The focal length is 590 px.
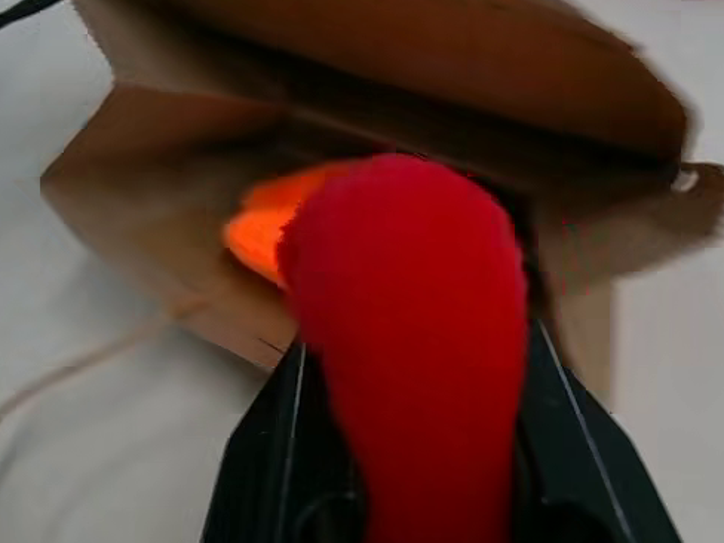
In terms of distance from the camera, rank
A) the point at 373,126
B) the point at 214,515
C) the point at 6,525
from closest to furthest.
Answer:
the point at 214,515
the point at 6,525
the point at 373,126

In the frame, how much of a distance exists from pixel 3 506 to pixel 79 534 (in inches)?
1.05

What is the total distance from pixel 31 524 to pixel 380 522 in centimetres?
16.3

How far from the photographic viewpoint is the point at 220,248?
22.2 cm

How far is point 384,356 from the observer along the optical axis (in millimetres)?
60

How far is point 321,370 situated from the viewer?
66mm

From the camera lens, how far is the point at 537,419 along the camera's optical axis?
6.0 cm

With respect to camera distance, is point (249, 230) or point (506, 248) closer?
point (506, 248)

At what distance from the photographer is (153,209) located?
0.217m

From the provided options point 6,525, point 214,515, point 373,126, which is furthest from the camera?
point 373,126

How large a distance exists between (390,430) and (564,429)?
0.017 metres

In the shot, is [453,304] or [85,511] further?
[85,511]

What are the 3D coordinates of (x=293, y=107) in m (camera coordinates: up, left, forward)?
(0.073, 0.031, 0.258)

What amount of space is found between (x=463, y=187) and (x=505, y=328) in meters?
0.017

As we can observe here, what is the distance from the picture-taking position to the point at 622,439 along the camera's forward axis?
5.9cm

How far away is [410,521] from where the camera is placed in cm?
5.8

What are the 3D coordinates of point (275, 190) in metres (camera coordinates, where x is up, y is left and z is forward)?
(0.032, 0.035, 0.233)

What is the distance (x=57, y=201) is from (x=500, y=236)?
176 millimetres

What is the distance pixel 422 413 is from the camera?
0.058 m

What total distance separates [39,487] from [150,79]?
136 mm

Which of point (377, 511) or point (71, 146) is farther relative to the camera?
point (71, 146)

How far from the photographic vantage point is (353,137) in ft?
0.840

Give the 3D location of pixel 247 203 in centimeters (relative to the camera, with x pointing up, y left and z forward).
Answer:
(2.7, 4.5, 23.1)
